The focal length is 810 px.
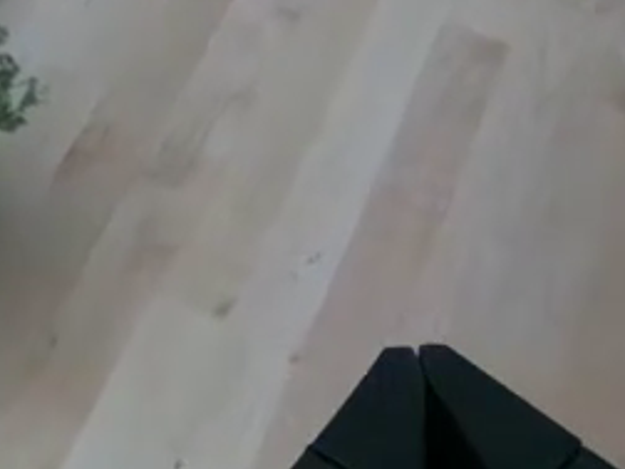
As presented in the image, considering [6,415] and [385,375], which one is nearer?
[385,375]

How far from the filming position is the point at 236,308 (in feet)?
1.531

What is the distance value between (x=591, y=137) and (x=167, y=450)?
1.055 ft

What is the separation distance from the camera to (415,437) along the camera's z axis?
7.8 cm

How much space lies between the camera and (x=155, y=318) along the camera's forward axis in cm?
46.5

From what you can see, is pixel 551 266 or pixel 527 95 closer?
pixel 551 266

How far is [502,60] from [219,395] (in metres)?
0.287

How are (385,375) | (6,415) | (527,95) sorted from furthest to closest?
(527,95) > (6,415) > (385,375)

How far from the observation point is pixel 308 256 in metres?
0.479

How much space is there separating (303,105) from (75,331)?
0.656 feet

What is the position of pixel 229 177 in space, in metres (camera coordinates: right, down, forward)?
(-0.052, -0.036, 0.503)

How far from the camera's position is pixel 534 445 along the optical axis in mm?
75

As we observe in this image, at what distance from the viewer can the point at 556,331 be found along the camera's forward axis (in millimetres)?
457

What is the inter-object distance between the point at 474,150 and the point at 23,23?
0.320 metres

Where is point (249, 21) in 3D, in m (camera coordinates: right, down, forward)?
(-0.043, -0.146, 0.552)

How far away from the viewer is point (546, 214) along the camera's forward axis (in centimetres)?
48.7

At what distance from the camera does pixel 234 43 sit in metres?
0.545

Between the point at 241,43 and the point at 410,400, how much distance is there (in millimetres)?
484

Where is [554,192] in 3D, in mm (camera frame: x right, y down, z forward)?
(150, -26, 494)

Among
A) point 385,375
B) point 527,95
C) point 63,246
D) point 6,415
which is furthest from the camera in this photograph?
point 527,95

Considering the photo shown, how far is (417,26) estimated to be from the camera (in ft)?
1.800

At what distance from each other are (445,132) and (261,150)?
118 mm
